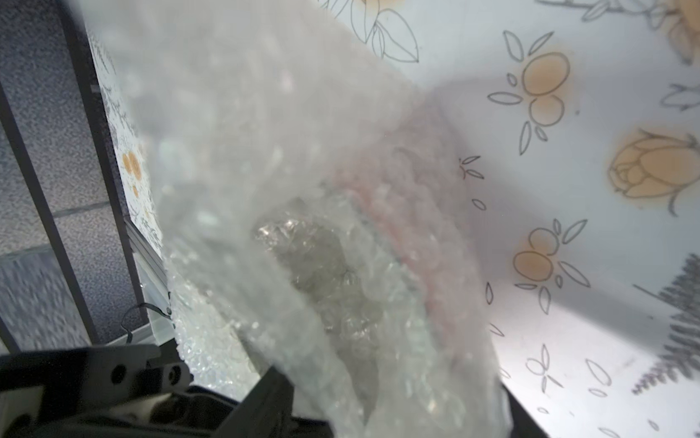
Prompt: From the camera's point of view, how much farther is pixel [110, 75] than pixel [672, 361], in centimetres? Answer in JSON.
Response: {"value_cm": 30.3}

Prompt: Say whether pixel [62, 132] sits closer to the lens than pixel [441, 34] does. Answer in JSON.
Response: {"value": false}

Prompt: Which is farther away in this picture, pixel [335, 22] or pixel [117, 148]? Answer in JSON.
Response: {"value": "pixel [117, 148]"}

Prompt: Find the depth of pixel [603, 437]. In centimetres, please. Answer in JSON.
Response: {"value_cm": 9.8}

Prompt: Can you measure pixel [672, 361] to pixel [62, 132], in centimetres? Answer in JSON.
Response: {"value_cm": 67.7}

